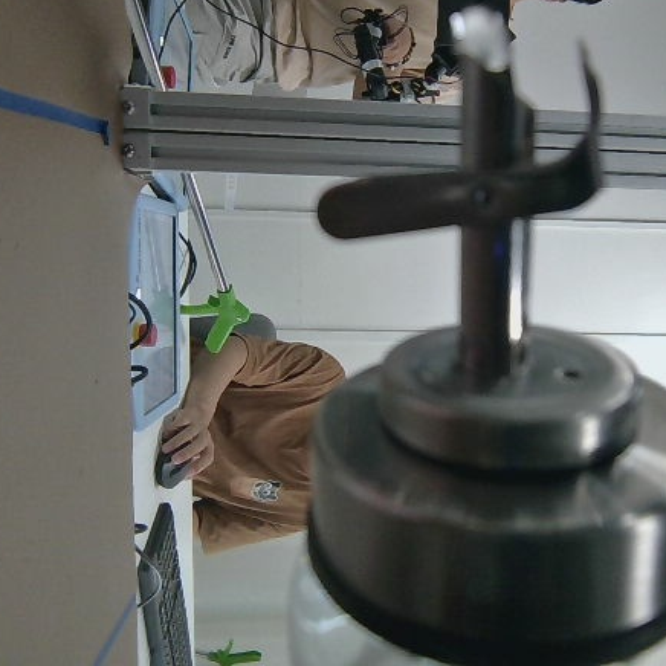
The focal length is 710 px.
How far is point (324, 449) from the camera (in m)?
0.176
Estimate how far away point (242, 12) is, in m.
1.488
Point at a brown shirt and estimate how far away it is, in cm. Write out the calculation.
Position in the image: (252, 494)
Opposite edges: (238, 544), (291, 343)
Size in pixels = sqrt((291 - 238)^2 + (544 - 343)^2) = 208 px
Actual size ≈ 48.7 cm
Depth = focal length * actual size / size in pixels = 710 * 48.7 / 208 = 166.2 cm
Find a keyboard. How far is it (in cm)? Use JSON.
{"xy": [164, 611], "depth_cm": 106.0}
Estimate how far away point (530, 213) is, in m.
0.164
